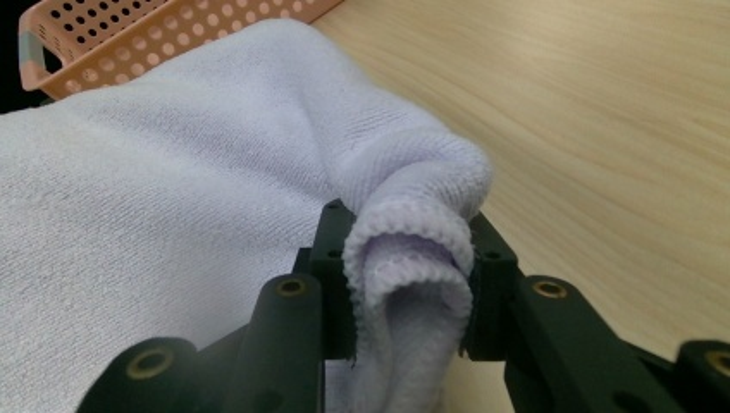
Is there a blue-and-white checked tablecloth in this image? No
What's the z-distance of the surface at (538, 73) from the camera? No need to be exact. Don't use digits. Ten inches
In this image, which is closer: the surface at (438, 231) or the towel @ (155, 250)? The surface at (438, 231)
